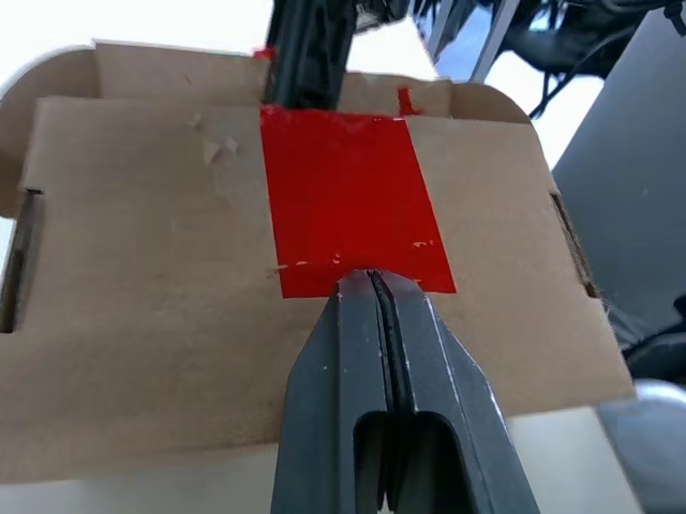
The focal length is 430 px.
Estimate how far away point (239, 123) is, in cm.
12.1
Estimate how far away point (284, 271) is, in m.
0.11
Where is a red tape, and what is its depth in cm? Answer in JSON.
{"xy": [347, 205], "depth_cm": 11.8}
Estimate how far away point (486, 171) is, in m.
0.14
